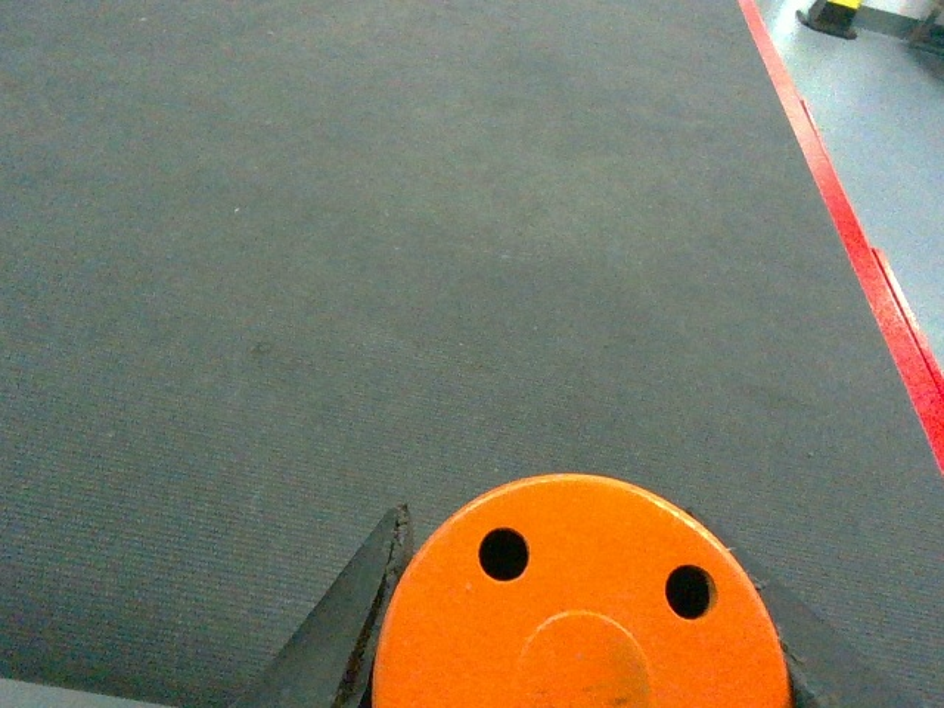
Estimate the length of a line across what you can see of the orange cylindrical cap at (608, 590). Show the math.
True size ≈ 4.2 cm
Endpoints: (394, 590), (755, 590)
Size in pixels = 755 - 394 = 361 px
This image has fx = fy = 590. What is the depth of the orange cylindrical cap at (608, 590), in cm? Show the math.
Distance = focal length · true size / size in pixels = 590 · 4.2 / 361 = 6.9 cm
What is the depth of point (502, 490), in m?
0.07
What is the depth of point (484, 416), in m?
0.30
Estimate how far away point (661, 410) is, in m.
0.32
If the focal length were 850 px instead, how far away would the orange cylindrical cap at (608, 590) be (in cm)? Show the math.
Distance = focal length · true size / size in pixels = 850 · 4.2 / 361 = 9.9 cm
